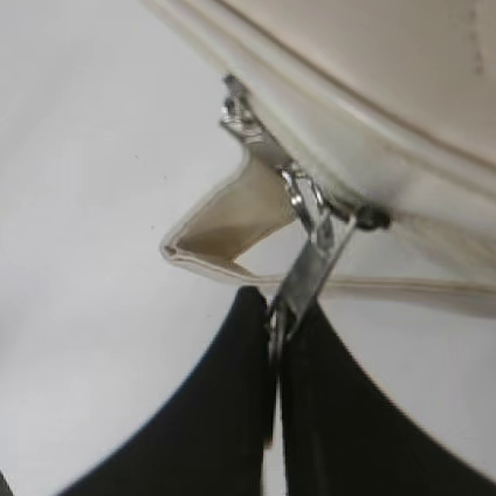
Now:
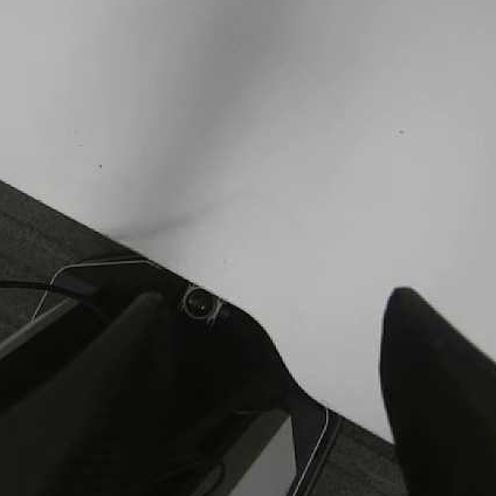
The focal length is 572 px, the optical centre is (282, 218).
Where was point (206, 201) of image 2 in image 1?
out of view
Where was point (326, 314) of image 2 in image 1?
out of view
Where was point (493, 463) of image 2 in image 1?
on the gripper
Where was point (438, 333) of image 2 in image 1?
on the gripper
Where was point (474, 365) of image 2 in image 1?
on the gripper
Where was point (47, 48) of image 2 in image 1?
[92, 300]
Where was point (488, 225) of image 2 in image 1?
out of view
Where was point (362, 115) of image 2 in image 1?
out of view
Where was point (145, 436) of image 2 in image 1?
on the gripper
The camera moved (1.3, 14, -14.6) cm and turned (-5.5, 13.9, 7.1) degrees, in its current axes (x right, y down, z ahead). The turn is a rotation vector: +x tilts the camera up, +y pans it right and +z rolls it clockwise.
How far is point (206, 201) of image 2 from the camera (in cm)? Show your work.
Match in image 1: out of view, so can't triangulate
Depth by eye ≈ 34.8 cm
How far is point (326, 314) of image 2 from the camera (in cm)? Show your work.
Match in image 1: out of view, so can't triangulate
Depth by eye ≈ 32.8 cm
